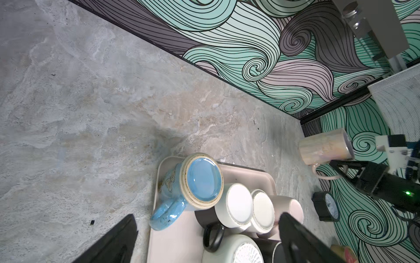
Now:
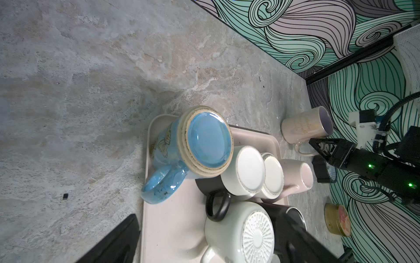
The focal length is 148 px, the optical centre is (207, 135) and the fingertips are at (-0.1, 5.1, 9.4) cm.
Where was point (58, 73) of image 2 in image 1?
[98, 128]
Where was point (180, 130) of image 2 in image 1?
[181, 172]
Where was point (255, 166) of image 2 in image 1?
[244, 201]
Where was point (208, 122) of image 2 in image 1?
[203, 166]
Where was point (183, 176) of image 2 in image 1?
[183, 207]
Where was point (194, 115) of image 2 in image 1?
[192, 160]
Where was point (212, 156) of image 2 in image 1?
[205, 192]
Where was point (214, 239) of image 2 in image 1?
out of view
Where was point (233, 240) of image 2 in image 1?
out of view
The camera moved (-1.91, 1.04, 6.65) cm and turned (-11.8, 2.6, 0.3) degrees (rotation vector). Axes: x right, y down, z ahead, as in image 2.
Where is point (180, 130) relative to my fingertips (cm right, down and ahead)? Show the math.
Same point in image 1: (181, 172)
Lens distortion: small, but non-square pixels can throw off triangulation
Depth: about 16.1 cm
Right of the camera = (x - centre x) * depth / focal length = (180 - 207) * 16.1 / 148 = -2.9 cm
Down from the camera = (y - centre y) * depth / focal length = (130 - 135) * 16.1 / 148 = -0.5 cm
From the fingertips = (right, down, depth) - fingertips = (-2.9, -0.5, 16.1) - (-0.1, 5.1, 9.4) = (-2.8, -5.6, 6.7) cm
If I closed now, would that point be between the fingertips? no
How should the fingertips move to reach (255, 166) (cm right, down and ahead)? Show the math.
Same point in image 1: (244, 201)
Lens distortion: small
Without the rotation = (244, 201) rotated by (11.8, -2.6, -0.3) degrees = (235, 166)
Disparity in x = 235 - 255 = -20 px
Pixels from centre = 235 - 207 = 28 px
Depth = (focal length * move right - pixels from centre * move ahead) / disparity = (148 * (-1.91) - 28 * 6.65) / (-20) = (-282.68 - 186.2) / (-20) = -468.88 / (-20) = 23.4 cm
Right of the camera: about 7.7 cm
Down from the camera: about 4.6 cm
From the fingertips = (right, down, depth) - fingertips = (7.7, 4.6, 23.4) - (-0.1, 5.1, 9.4) = (7.8, -0.5, 14.0) cm
If I closed now, would that point be between the fingertips? no
